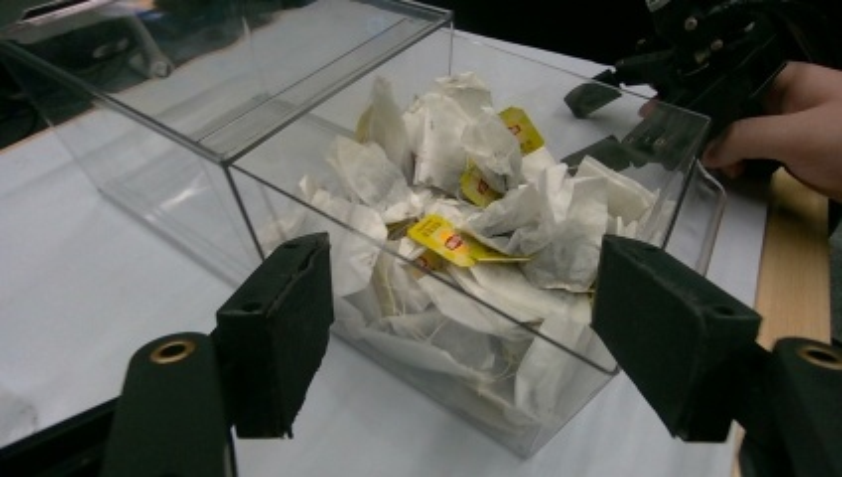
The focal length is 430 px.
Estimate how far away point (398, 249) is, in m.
0.196
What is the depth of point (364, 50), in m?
0.212
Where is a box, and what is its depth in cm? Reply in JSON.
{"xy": [205, 104], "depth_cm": 33.7}
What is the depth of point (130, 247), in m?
0.267
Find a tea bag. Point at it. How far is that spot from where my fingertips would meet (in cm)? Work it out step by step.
Where the fingertips would meet: at (457, 267), depth ~ 11.4 cm
Tea bag: at (559, 267), depth ~ 19.3 cm
Ahead = object depth - fingertip depth = 19.3 - 11.4 = 7.9 cm
Right of the fingertips ~ 5.2 cm
Down from the fingertips ~ 0.5 cm
Total distance = sqrt(ahead**2 + right**2 + down**2) = sqrt(7.9**2 + 5.2**2 + 0.5**2) = 9.5 cm
